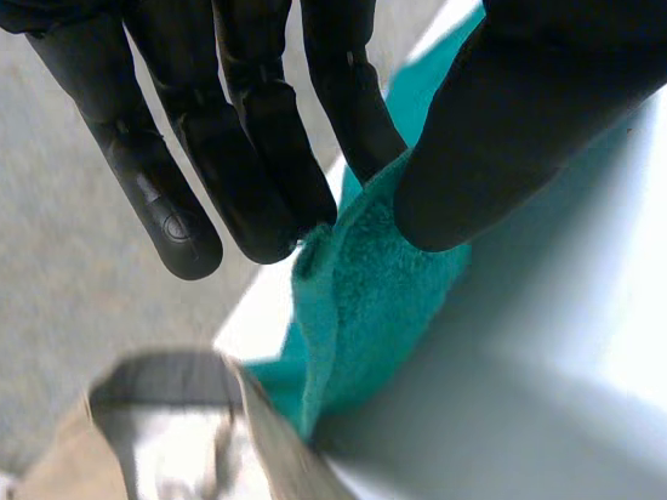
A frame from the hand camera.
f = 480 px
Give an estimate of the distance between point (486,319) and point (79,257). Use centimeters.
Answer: Approx. 53.8cm
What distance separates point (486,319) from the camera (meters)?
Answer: Approx. 0.294m
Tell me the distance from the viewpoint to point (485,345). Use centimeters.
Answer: Approx. 28.2cm
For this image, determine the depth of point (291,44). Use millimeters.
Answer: Approx. 714mm
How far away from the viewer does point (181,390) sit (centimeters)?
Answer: Approx. 34.4cm
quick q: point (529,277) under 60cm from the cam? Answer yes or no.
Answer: Yes
